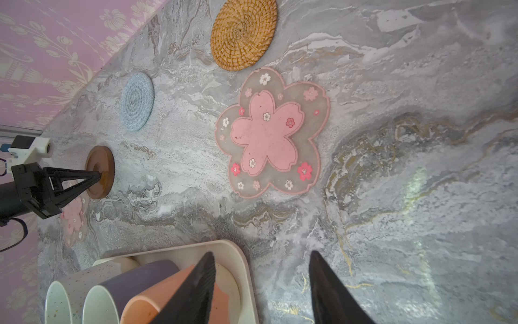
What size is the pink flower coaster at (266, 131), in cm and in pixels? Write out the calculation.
Physical size ≈ 13.9 cm
Edges: (260, 194), (279, 75)
Size in the image = sqrt((279 - 260)^2 + (194 - 75)^2) = 121 px
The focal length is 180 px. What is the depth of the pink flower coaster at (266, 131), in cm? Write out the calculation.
Depth = focal length * physical size / size in the image = 180 * 13.9 / 121 = 20.7 cm
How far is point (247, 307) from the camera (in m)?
0.217
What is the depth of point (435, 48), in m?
0.157
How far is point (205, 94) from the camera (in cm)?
27.7
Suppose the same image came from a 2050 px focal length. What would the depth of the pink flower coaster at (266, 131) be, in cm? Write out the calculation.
Depth = focal length * physical size / size in the image = 2050 * 13.9 / 121 = 235.5 cm
